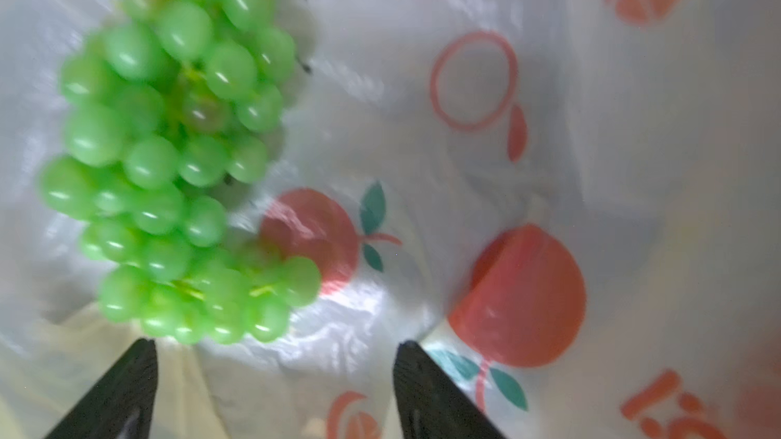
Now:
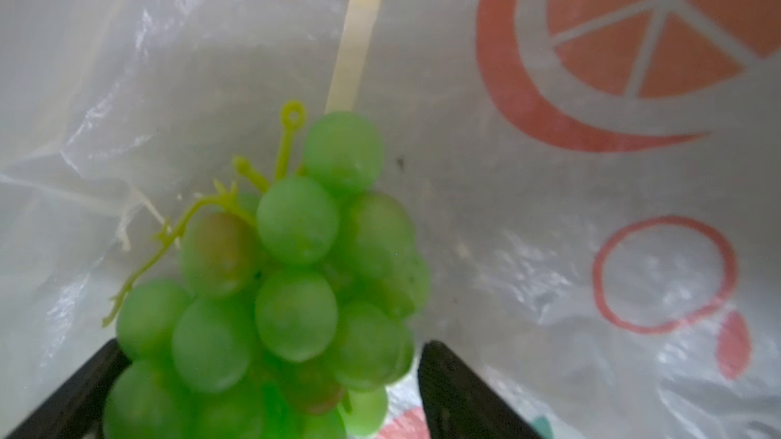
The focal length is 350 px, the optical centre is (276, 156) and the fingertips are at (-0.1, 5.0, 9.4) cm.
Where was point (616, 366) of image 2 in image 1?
[439, 156]
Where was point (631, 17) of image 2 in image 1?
out of view
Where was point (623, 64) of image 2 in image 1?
out of view
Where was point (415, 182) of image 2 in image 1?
[313, 10]
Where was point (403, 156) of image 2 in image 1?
out of view
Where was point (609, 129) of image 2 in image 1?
out of view
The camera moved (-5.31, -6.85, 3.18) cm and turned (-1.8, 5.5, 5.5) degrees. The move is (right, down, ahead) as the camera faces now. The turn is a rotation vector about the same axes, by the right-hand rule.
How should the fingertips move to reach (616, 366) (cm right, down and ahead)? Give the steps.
Same point in image 1: (439, 156)
Lens distortion: small
Without the rotation = (439, 156) rotated by (1.8, -5.5, -5.5) degrees = (399, 132)
Shift in y = 132 - 366 = -234 px
Pixels from centre = 132 - 156 = -24 px
Depth = (focal length * move down - pixels from centre * move ahead) / shift = (350 * (-6.85) - (-24) * 3.18) / (-234) = (-2397.5 - (-76.32)) / (-234) = -2321.18 / (-234) = 9.9 cm
Right of the camera ≈ 9.7 cm
Down from the camera ≈ 5.6 cm
Offset = (right, down, depth) - fingertips = (9.7, 5.6, 9.9) - (-0.1, 5.0, 9.4) = (9.8, 0.6, 0.5) cm
Between the fingers? no
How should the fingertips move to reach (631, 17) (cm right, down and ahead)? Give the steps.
Same point in image 1: out of view, so can't triangulate
Estimated depth ≈ 9.6 cm
Right of the camera ≈ 9.7 cm
Down from the camera ≈ -3.6 cm
Offset = (right, down, depth) - fingertips = (9.7, -3.6, 9.6) - (-0.1, 5.0, 9.4) = (9.8, -8.6, 0.2) cm
Between the fingers? no
